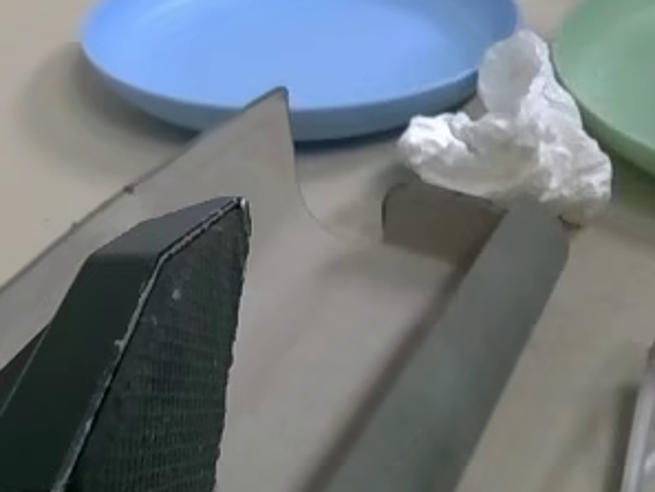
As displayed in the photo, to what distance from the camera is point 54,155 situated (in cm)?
33.7

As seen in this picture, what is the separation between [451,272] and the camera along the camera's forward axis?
0.27 m

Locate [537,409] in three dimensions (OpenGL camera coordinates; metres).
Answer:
(0.053, -0.041, -0.221)

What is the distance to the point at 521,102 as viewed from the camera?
0.913 feet

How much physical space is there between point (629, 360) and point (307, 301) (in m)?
0.09

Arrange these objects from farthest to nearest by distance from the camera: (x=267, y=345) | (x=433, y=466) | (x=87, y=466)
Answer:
(x=267, y=345), (x=433, y=466), (x=87, y=466)

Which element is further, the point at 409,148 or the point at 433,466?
the point at 409,148

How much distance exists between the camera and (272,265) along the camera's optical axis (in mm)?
272

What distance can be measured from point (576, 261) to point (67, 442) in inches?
8.88

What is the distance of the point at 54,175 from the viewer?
12.79 inches

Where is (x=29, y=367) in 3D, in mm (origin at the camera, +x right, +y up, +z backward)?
(-22, -9, -69)

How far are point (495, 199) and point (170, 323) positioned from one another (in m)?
0.20

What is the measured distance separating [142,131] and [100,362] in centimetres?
29.4

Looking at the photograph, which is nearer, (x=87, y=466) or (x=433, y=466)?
(x=87, y=466)

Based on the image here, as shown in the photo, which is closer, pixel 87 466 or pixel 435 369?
pixel 87 466

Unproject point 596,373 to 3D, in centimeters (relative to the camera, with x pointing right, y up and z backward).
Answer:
(7.1, -3.4, -22.9)

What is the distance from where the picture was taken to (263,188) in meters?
0.27

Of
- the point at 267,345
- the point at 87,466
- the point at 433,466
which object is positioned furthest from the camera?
the point at 267,345

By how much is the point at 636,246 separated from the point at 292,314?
0.363 feet

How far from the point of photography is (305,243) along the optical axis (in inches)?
11.03

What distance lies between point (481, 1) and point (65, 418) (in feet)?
1.26

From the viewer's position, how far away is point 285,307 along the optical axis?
0.842 feet

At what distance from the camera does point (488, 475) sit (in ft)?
0.68
